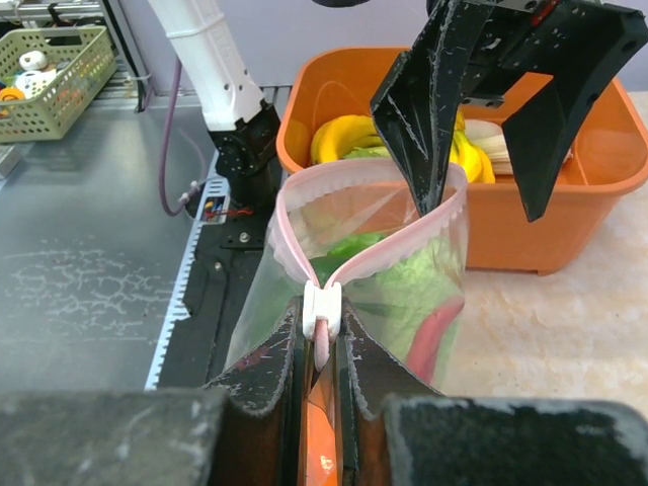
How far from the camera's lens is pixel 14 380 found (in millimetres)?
495

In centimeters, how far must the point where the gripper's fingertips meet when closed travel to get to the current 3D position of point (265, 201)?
49.4

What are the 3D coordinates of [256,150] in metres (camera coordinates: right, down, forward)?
(-0.083, -0.115, 0.546)

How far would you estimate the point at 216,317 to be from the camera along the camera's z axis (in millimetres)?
528

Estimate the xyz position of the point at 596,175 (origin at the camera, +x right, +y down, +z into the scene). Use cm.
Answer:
(33.2, -8.2, 52.0)

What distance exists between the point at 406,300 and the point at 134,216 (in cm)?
57.6

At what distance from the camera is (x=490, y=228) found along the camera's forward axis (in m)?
0.461

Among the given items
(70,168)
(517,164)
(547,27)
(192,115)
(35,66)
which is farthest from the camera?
(35,66)

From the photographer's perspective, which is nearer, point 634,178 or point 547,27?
point 547,27

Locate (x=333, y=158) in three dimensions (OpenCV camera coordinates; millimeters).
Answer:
(13, -109, 566)

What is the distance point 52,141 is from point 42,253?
0.917ft

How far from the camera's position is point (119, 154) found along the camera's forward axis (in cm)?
75.4

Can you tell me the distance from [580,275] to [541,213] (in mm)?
307

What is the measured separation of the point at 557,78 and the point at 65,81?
83.1 cm

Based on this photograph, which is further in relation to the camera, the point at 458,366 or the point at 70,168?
the point at 70,168

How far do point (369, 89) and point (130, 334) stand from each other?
458 mm

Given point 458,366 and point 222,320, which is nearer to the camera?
point 458,366

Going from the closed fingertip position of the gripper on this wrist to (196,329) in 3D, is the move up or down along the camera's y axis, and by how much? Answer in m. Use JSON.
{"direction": "down", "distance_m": 0.081}

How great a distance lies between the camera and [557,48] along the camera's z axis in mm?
245

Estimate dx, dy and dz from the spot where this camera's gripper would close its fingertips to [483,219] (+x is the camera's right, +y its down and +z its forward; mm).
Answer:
(165, -46, 299)

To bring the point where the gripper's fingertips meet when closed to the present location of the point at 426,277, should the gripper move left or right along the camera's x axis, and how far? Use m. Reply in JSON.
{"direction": "right", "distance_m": 0.042}

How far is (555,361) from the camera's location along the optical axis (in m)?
0.461

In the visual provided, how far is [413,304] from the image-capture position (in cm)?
17.8

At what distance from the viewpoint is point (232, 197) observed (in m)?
0.632

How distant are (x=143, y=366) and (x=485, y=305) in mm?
400

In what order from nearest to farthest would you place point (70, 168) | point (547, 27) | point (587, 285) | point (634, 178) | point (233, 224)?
point (547, 27), point (634, 178), point (587, 285), point (233, 224), point (70, 168)

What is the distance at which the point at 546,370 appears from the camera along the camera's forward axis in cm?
45.7
